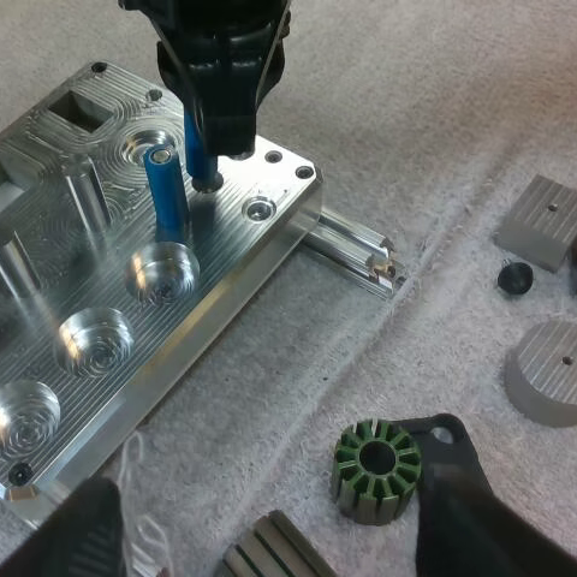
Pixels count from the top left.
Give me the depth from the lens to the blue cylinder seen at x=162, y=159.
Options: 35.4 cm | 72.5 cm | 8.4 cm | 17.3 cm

35.4 cm

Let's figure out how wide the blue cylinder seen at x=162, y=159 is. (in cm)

1.7 cm

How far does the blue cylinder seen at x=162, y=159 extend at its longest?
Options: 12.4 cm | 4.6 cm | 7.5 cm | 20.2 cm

4.6 cm

